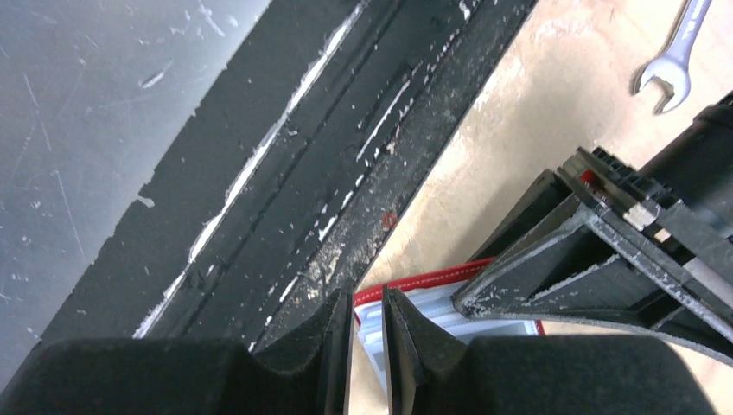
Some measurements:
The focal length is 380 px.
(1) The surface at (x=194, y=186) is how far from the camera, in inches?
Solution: 9
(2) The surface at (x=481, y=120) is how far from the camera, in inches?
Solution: 10
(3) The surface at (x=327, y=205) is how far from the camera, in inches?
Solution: 9
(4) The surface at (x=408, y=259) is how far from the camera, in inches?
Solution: 10
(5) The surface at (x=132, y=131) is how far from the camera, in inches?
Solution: 9
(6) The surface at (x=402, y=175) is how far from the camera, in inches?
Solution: 10
